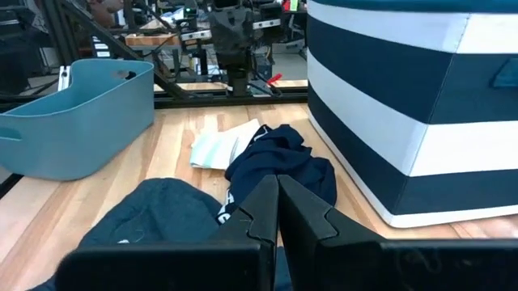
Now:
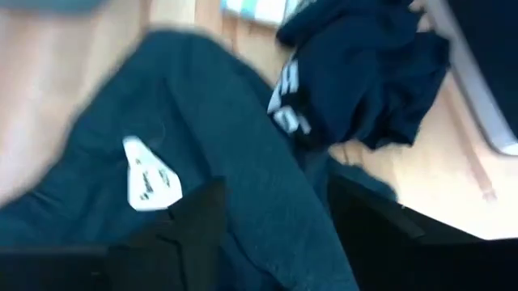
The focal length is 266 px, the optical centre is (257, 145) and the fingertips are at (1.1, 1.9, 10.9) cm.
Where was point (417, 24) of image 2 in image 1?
[310, 153]
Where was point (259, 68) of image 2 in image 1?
[214, 195]
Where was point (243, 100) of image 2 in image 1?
[198, 212]
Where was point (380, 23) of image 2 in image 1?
[275, 155]
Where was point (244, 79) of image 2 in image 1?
[201, 201]
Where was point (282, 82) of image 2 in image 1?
[226, 199]
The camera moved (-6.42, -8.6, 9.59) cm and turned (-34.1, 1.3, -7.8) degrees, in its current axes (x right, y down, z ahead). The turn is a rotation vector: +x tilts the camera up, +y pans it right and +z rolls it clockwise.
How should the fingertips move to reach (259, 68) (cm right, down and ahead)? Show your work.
Match in image 1: (214, 195)
Lens distortion: small
Without the rotation = (214, 195) rotated by (34.1, -1.3, 7.8) degrees = (209, 22)
Shift in x = 209 - 259 = -50 px
Pixels from centre = 209 - 257 = -48 px
Depth = (focal length * move right - pixels from centre * move ahead) / shift = (266 * (-6.42) - (-48) * 9.59) / (-50) = (-1707.72 - (-460.32)) / (-50) = -1247.4 / (-50) = 24.9 cm
Right of the camera = (x - centre x) * depth / focal length = (259 - 257) * 24.9 / 266 = 0.2 cm
Down from the camera = (y - centre y) * depth / focal length = (68 - 145) * 24.9 / 266 = -7.2 cm
Offset = (right, down, depth) - fingertips = (0.2, -7.2, 24.9) - (1.1, 1.9, 10.9) = (-0.9, -9.1, 14.0) cm
Would the fingertips close on that exact spot? no
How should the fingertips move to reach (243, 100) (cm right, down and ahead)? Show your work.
Match in image 1: (198, 212)
Lens distortion: small
Without the rotation = (198, 212) rotated by (34.1, -1.3, 7.8) degrees = (191, 39)
Shift in y = 39 - 100 = -61 px
Pixels from centre = 39 - 145 = -106 px
Depth = (focal length * move down - pixels from centre * move ahead) / shift = (266 * (-8.6) - (-106) * 9.59) / (-61) = (-2287.6 - (-1016.54)) / (-61) = -1271.06 / (-61) = 20.8 cm
Right of the camera = (x - centre x) * depth / focal length = (243 - 257) * 20.8 / 266 = -1.1 cm
Down from the camera = (y - centre y) * depth / focal length = (100 - 145) * 20.8 / 266 = -3.5 cm
Offset = (right, down, depth) - fingertips = (-1.1, -3.5, 20.8) - (1.1, 1.9, 10.9) = (-2.2, -5.4, 9.9) cm
Would the fingertips close on that exact spot? no
